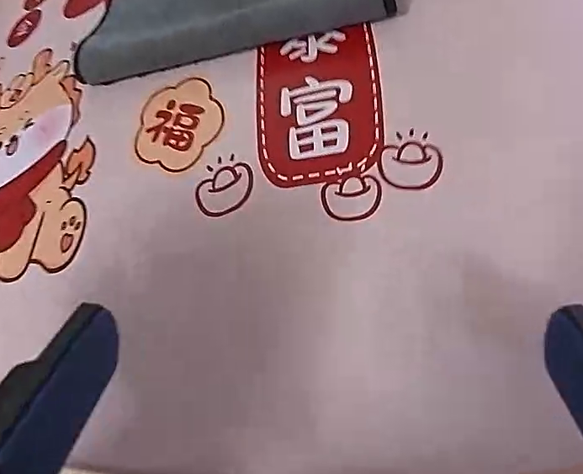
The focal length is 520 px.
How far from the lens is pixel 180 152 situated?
1.279ft

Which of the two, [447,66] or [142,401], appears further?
[447,66]

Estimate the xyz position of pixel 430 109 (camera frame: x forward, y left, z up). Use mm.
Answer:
(341, -97, 88)

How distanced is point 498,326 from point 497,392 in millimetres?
39

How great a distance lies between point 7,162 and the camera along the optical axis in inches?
17.89

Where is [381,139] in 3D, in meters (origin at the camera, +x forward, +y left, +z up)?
(0.343, -0.061, 0.066)

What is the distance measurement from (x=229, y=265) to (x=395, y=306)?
113 mm

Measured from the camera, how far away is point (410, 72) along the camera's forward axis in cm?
35.7

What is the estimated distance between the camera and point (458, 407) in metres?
0.267

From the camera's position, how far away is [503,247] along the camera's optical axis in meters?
0.292

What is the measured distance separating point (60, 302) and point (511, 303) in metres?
0.319

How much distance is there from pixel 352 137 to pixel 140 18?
0.835 feet

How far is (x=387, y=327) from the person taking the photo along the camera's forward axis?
0.296 m

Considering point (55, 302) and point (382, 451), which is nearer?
point (382, 451)

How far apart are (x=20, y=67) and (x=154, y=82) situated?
0.719 feet

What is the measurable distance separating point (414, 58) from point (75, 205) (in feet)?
0.976

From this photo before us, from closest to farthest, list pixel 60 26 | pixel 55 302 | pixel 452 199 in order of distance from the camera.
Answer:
1. pixel 452 199
2. pixel 55 302
3. pixel 60 26

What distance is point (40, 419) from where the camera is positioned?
0.085 m

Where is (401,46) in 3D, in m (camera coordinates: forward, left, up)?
(0.370, -0.084, 0.145)

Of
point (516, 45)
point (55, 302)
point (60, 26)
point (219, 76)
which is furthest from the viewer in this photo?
point (60, 26)

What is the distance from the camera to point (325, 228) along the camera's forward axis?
0.331m

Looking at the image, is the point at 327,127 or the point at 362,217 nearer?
the point at 362,217

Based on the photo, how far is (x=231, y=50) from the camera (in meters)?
0.414
